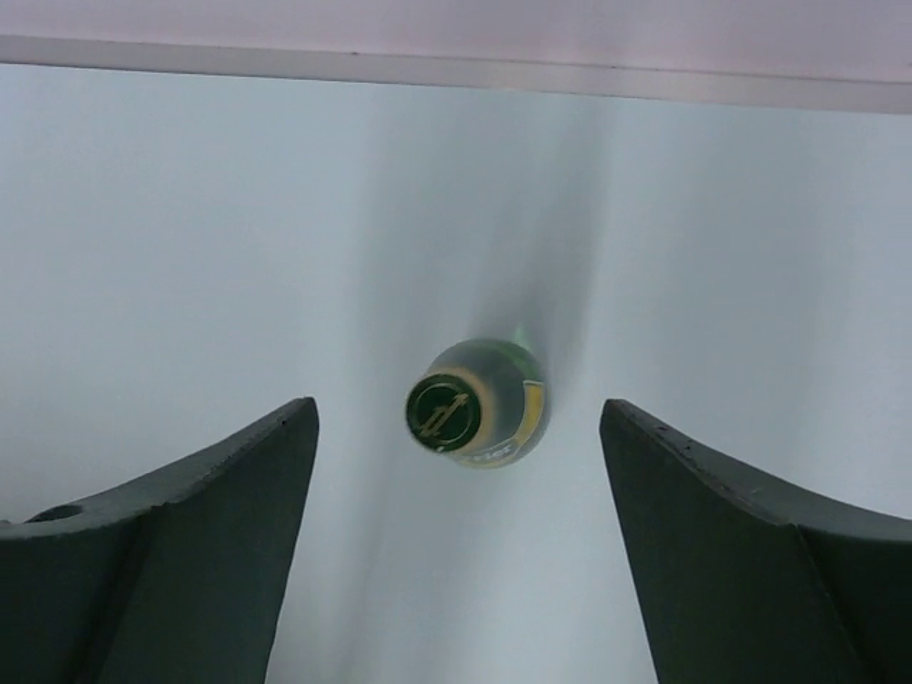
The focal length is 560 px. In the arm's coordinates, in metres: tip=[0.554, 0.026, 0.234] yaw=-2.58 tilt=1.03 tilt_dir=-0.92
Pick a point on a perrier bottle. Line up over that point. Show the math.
Perrier bottle: pixel (476, 409)
Spot straight below the gripper: (471, 410)
Offset right in the picture ≈ 0.001 m
Offset up in the picture ≈ 0.000 m
Picture right, in the arm's axes = (cos(yaw), sin(yaw)) = (cos(-2.58), sin(-2.58)) = (-0.846, -0.533)
Picture up, in the arm's axes = (-sin(yaw), cos(yaw)) = (0.533, -0.846)
Move = offset right × picture right + offset up × picture up = 0.001 × (-0.846, -0.533) + 0.000 × (0.533, -0.846) = (-0.001, -0.001) m
Goal = tip + move = (0.554, 0.026) + (-0.001, -0.001) = (0.553, 0.025) m
Length of the move = √((-0.001)² + (-0.001)²) = 0.001 m
Lined up already (within 0.02 m)? 0.001 < 0.02, so yes
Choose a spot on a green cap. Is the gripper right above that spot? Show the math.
Green cap: pixel (442, 406)
Spot straight below the gripper: (471, 410)
Offset right in the picture ≈ -0.009 m
Offset up in the picture ≈ 0.001 m
Picture right, in the arm's axes = (cos(yaw), sin(yaw)) = (cos(-2.58), sin(-2.58)) = (-0.846, -0.533)
Picture up, in the arm's axes = (-sin(yaw), cos(yaw)) = (0.533, -0.846)
Move = offset right × picture right + offset up × picture up = -0.009 × (-0.846, -0.533) + 0.001 × (0.533, -0.846) = (0.008, 0.004) m
Goal = tip + move = (0.554, 0.026) + (0.008, 0.004) = (0.562, 0.030) m
Length of the move = √(0.008² + 0.004²) = 0.009 m
Lined up (within 0.02 m)? 0.009 < 0.02, so yes
